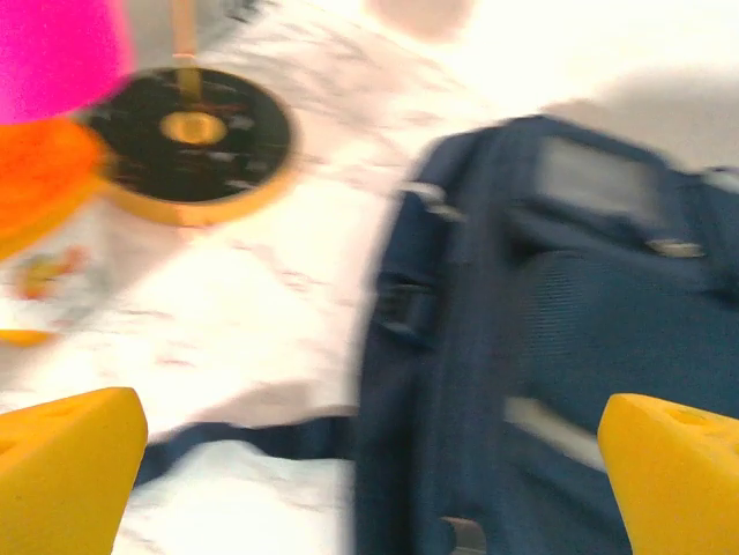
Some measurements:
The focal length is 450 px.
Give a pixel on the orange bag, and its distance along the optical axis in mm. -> not in the image
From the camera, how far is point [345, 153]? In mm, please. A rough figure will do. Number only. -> 381
